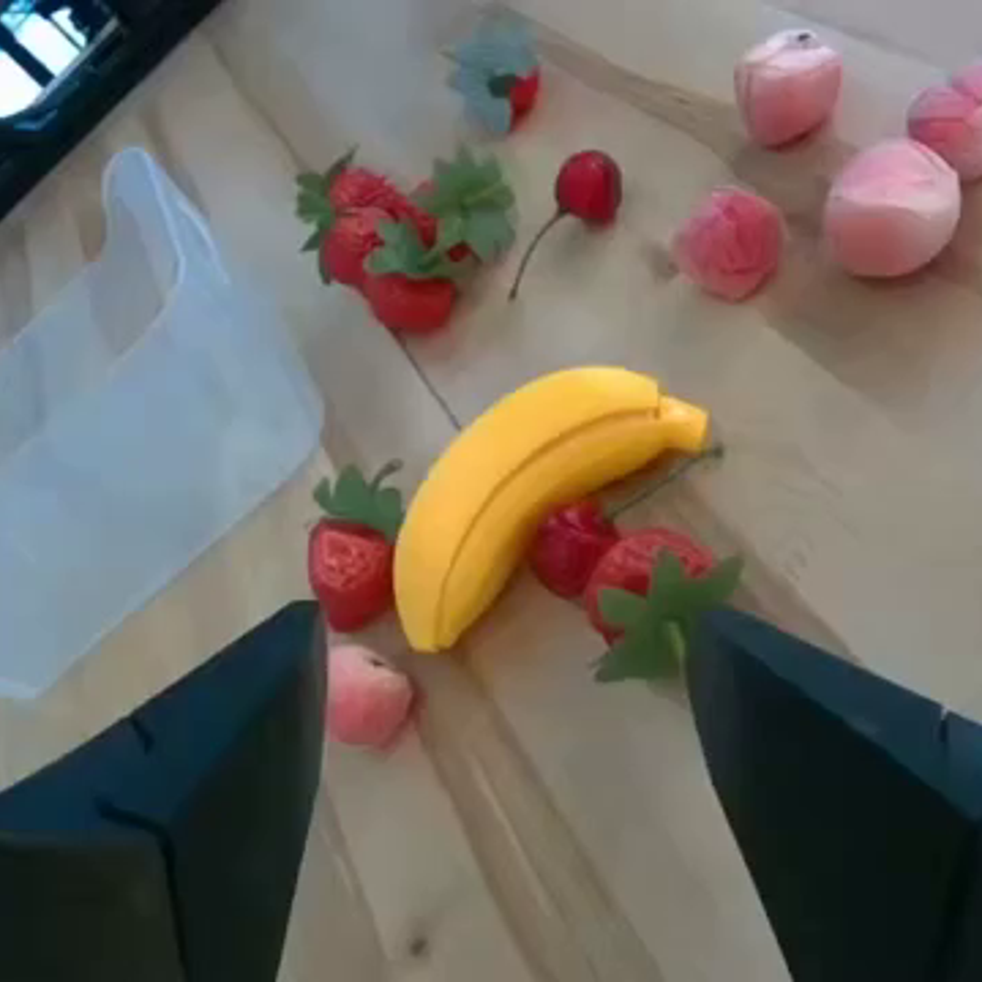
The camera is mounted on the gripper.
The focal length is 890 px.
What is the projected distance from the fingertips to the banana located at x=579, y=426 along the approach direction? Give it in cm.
12.3cm
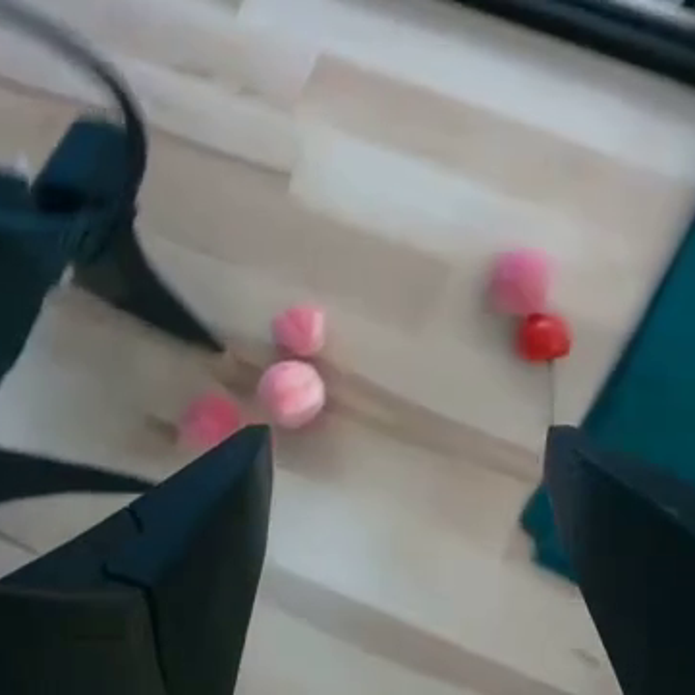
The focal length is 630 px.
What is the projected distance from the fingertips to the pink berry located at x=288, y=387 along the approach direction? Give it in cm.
17.5cm
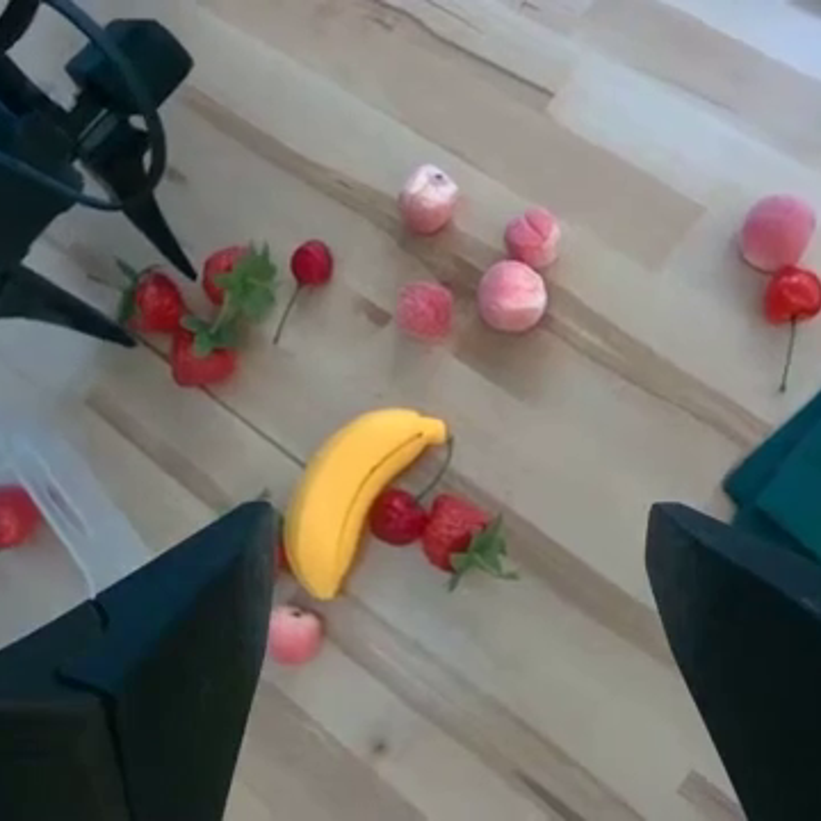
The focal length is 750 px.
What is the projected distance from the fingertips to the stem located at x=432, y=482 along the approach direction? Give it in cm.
22.4cm
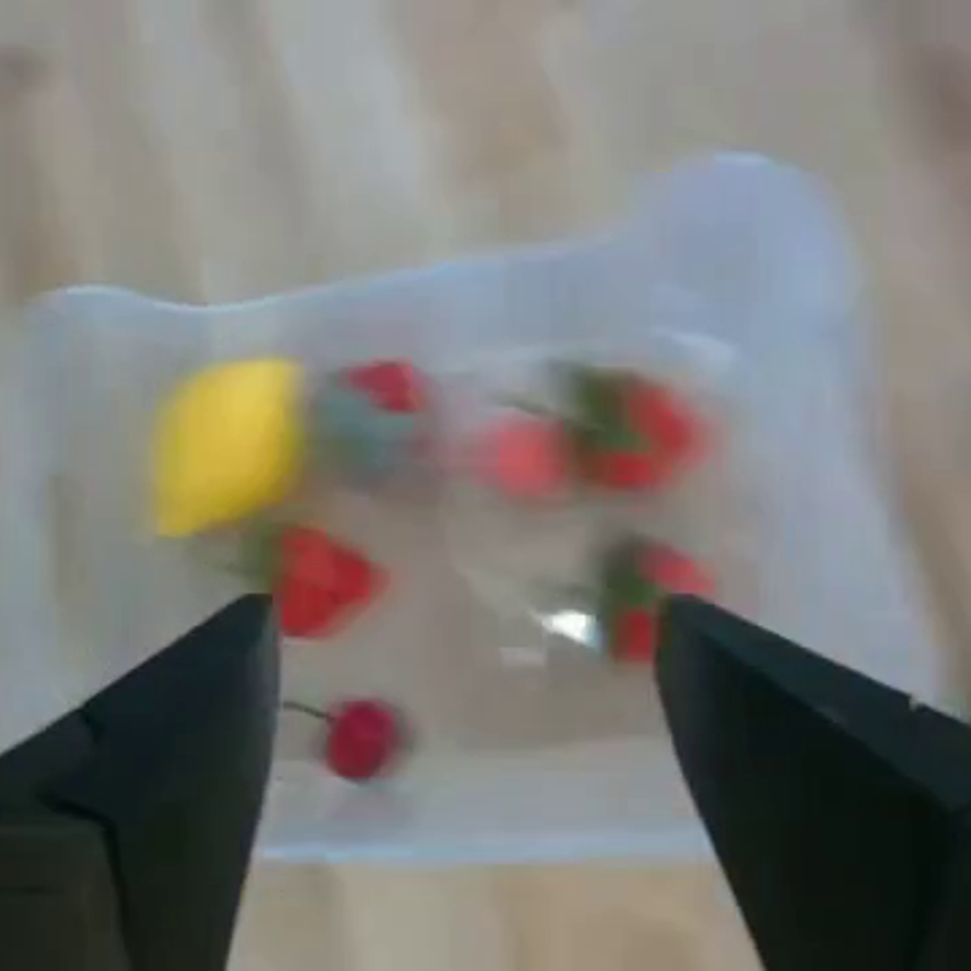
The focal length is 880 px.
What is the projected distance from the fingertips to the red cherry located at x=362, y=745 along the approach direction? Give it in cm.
11.7cm
